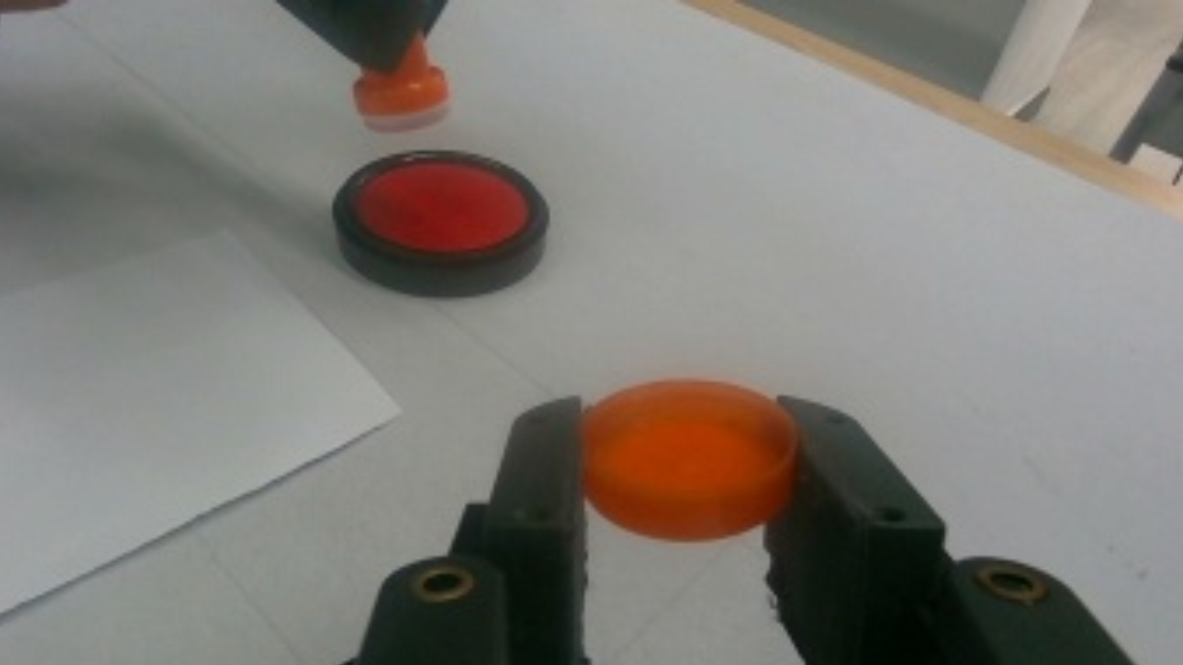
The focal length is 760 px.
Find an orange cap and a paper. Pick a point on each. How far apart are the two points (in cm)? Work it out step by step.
Orange cap: pixel (404, 96), depth ≈ 20.2 cm
Paper: pixel (96, 404), depth ≈ 18.8 cm
Gap across the image ≈ 11.0 cm
Depth gap = 20.2 − 18.8 = 1.4 cm
Straight-line distance = √(gap across the image² + depth gap²) = √(11.0² + 1.4²) = 11.1 cm
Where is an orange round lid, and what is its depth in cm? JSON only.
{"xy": [687, 439], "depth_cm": 8.6}
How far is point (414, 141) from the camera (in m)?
0.299
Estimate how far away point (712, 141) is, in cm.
33.1
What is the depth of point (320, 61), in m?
0.336
